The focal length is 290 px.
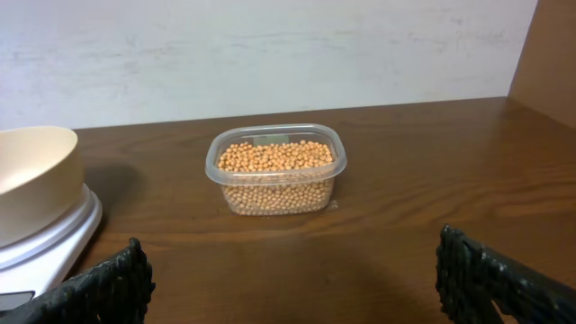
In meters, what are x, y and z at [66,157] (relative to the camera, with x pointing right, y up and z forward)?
(-0.218, 0.002, 0.288)

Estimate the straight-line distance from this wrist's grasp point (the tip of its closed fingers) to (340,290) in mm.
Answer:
194

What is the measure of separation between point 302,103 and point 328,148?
0.860 feet

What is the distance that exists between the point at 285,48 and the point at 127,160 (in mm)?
342

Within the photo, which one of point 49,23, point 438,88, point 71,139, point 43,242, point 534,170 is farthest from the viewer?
point 438,88

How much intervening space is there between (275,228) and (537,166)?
1.258 ft

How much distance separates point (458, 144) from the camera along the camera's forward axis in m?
0.47

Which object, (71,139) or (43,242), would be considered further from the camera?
(71,139)

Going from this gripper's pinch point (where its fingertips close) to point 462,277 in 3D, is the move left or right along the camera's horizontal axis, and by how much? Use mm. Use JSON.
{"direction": "right", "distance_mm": 47}

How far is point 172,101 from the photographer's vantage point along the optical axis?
58.2cm

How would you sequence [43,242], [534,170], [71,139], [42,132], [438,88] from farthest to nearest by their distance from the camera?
[438,88]
[534,170]
[42,132]
[71,139]
[43,242]

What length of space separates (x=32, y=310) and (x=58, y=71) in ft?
2.06

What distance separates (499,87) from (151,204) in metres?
0.71

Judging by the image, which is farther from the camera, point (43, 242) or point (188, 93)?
point (188, 93)

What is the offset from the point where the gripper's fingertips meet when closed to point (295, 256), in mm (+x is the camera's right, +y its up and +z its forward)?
(11, -63, 204)

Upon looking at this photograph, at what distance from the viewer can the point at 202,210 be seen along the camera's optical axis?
1.201ft

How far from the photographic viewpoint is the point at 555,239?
299mm

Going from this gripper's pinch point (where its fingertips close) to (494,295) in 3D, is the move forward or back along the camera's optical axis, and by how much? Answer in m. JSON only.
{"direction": "back", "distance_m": 0.029}

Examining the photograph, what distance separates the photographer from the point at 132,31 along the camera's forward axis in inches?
20.13

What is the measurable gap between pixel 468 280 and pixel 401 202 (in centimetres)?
30.3

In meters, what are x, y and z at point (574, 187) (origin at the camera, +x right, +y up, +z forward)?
(0.366, -0.035, 0.367)

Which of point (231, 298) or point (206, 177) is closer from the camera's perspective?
point (231, 298)

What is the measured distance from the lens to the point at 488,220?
0.33 metres

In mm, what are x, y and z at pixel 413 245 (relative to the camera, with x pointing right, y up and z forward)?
(133, -88, 302)

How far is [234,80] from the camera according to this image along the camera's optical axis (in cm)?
57.0

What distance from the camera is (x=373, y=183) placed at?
397 mm

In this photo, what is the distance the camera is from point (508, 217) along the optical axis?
1.076 ft
